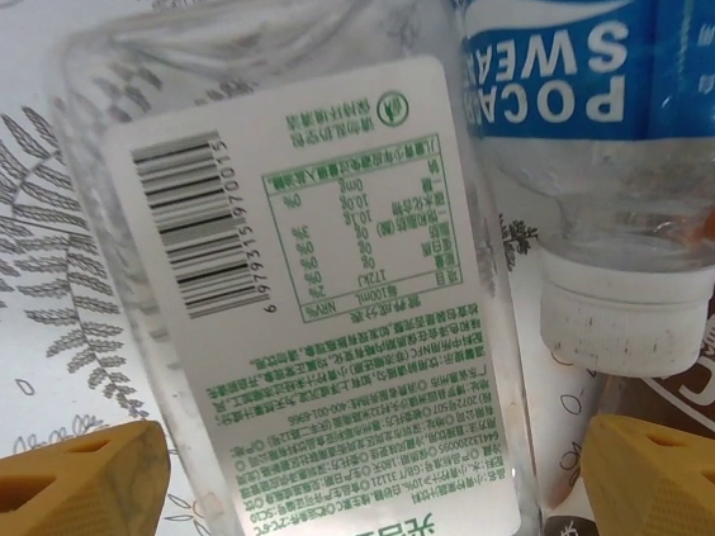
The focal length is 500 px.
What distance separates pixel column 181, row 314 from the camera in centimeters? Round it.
8
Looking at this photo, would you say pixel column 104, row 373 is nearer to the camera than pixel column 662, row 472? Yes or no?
No.
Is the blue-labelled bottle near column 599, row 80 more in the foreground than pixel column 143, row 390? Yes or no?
Yes.
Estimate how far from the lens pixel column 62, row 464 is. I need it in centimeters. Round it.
7
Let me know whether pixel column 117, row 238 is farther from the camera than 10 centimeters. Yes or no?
No.
